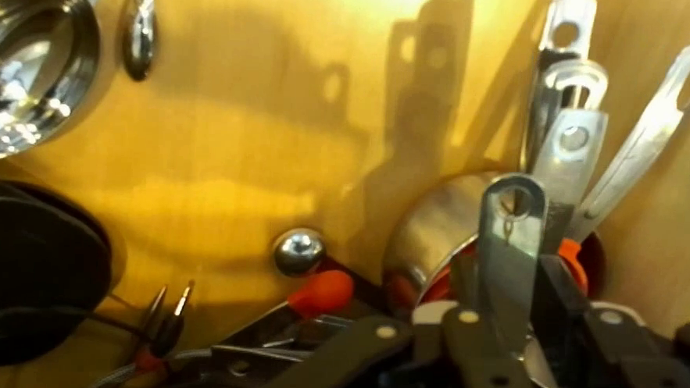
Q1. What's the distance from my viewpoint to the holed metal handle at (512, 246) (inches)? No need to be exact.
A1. About 6 inches

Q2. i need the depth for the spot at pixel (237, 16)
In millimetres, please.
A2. About 182 millimetres

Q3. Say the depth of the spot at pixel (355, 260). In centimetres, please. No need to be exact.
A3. About 24 centimetres

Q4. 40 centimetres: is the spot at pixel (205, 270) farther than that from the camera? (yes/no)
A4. No

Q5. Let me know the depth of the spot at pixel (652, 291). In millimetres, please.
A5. About 197 millimetres

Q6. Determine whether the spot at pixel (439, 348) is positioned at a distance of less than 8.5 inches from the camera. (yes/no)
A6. Yes

